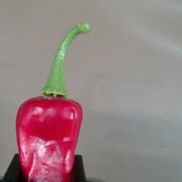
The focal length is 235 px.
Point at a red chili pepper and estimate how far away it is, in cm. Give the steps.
Pixel: (48, 138)
Opposite edges: (16, 124), (80, 129)
Size in the image = √((80 - 16)² + (129 - 124)²) = 64 px
Physical size ≈ 3.5 cm
Depth = focal length × physical size / size in the image = 235 × 3.5 / 64 = 12.9 cm
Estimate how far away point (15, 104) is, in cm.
28.6
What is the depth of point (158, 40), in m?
0.314
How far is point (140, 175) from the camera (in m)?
0.290
